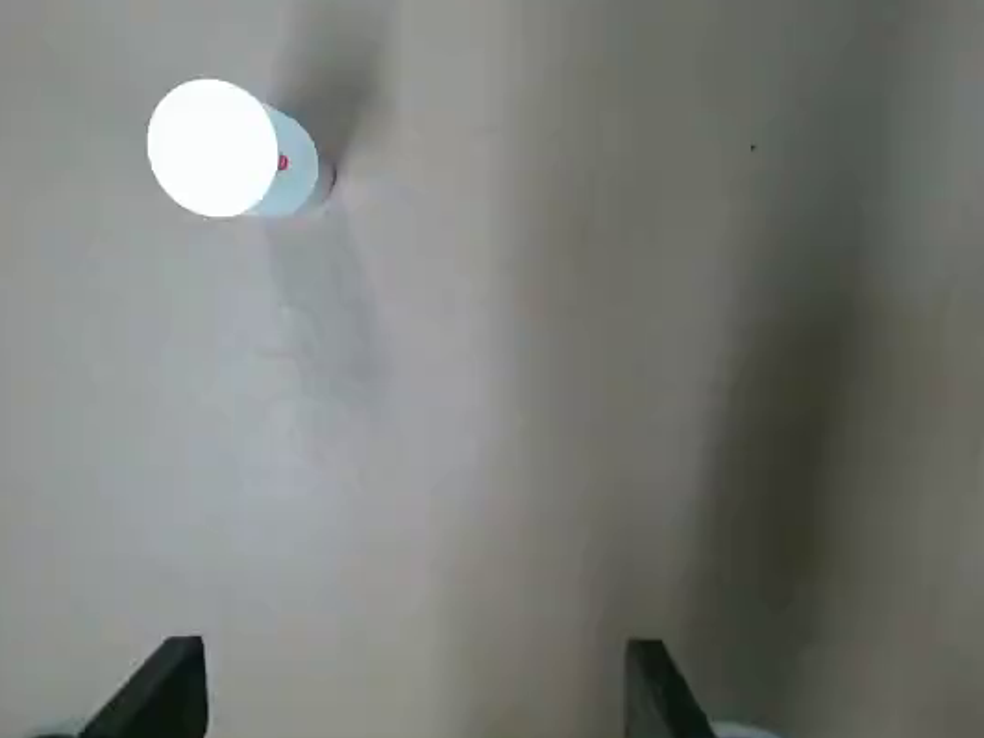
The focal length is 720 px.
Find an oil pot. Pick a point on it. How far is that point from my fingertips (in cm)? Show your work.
Where the fingertips would meet: pixel (420, 650), depth: about 15.6 cm
Oil pot: pixel (217, 150), depth: about 32.3 cm
Ahead = object depth - fingertip depth = 32.3 - 15.6 = 16.7 cm
Right of the fingertips: about -10.1 cm
Down from the fingertips: about -17.1 cm
Total distance = sqrt(ahead^2 + right^2 + down^2) = sqrt(16.7^2 + (-10.1)^2 + (-17.1)^2) = 25.9 cm
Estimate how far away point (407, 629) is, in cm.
59.3
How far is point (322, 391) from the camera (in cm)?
53.6
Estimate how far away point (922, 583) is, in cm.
59.5
